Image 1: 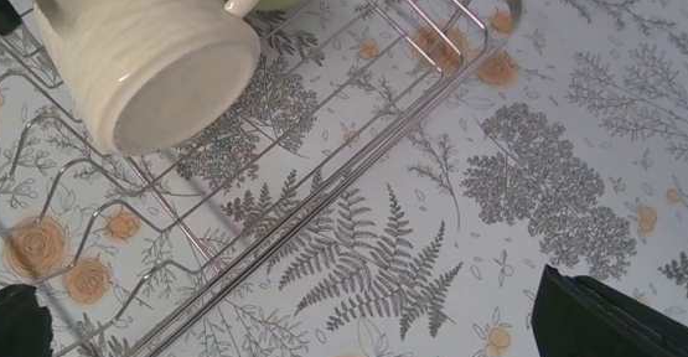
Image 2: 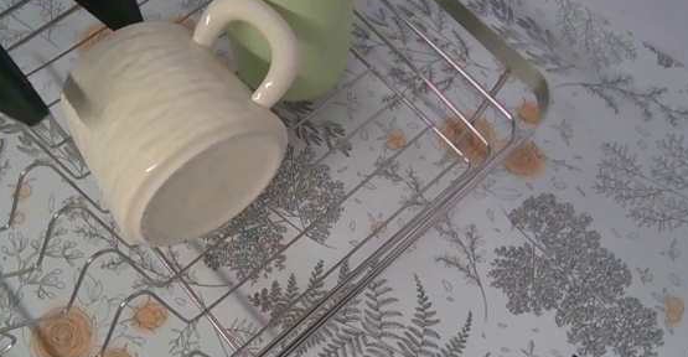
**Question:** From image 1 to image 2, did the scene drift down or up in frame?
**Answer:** down

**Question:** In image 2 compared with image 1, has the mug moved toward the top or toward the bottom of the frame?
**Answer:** toward the bottom

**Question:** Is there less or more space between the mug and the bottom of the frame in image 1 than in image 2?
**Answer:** more

